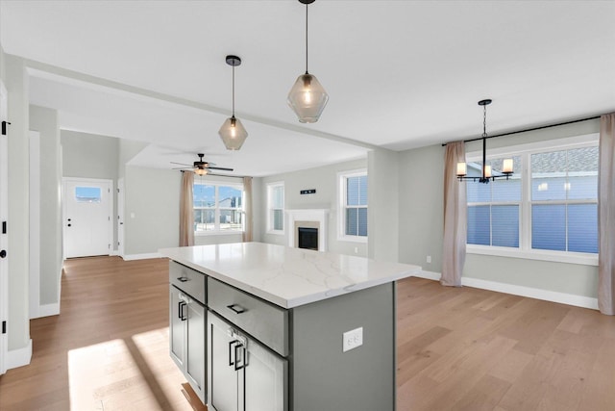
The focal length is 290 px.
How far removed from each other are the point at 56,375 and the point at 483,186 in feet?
18.5

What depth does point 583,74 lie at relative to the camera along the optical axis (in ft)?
8.54

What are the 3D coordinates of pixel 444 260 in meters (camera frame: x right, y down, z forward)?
(2.31, 0.92, 4.87)

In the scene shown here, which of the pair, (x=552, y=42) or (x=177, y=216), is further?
(x=177, y=216)

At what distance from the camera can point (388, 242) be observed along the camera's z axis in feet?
18.2

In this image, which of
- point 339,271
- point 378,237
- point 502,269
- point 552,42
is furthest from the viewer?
point 378,237

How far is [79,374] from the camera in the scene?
221 centimetres

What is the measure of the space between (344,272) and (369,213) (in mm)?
3988

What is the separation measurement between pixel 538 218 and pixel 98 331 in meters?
5.74

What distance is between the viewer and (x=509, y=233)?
444cm

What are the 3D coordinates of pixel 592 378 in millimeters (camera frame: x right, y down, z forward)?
(2133, 1295, 2162)

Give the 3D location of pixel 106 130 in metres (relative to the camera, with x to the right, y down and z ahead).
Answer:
(-3.03, -1.13, 4.35)

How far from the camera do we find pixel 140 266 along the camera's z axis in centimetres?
651

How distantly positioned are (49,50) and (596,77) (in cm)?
467

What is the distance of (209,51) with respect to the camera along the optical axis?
223 centimetres

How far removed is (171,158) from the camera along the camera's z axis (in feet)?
21.3

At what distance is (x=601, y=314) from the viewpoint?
3.47 m

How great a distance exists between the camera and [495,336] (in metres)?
2.88

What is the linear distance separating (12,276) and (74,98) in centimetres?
189

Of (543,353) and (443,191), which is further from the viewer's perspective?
(443,191)

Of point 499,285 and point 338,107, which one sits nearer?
point 338,107

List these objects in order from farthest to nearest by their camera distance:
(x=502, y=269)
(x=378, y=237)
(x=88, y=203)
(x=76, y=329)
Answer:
(x=88, y=203) → (x=378, y=237) → (x=502, y=269) → (x=76, y=329)

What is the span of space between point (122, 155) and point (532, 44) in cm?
856
